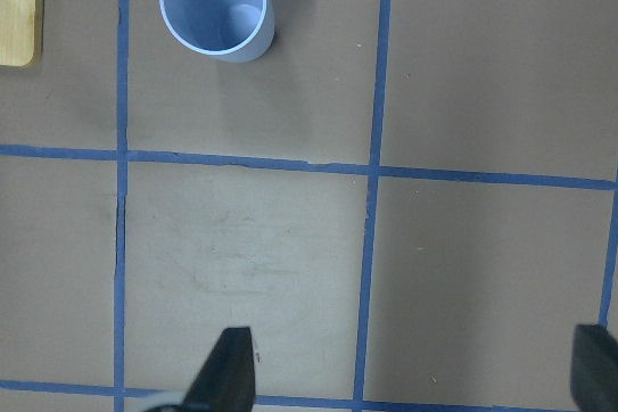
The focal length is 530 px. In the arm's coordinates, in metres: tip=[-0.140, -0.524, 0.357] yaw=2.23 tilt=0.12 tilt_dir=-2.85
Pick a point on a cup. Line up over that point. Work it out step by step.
Cup: pixel (216, 9)
Going straight down, the gripper lands at: (379, 211)
Gap right in the picture: about -0.143 m
Gap up in the picture: about 0.186 m
Picture right, in the arm's axes = (cos(yaw), sin(yaw)) = (cos(2.23), sin(2.23)) = (-0.612, 0.790)
Picture up, in the arm's axes = (-sin(yaw), cos(yaw)) = (-0.790, -0.612)
Move = gap right * picture right + gap up * picture up = -0.143 * (-0.612, 0.790) + 0.186 * (-0.790, -0.612) = (-0.059, -0.227) m
Target = tip + move = (-0.140, -0.524) + (-0.059, -0.227) = (-0.199, -0.751) m
Distance to move = sqrt((-0.059)^2 + (-0.227)^2) = 0.235 m
Lined up before moving (within 0.02 m)? 0.235 >= 0.02, so no
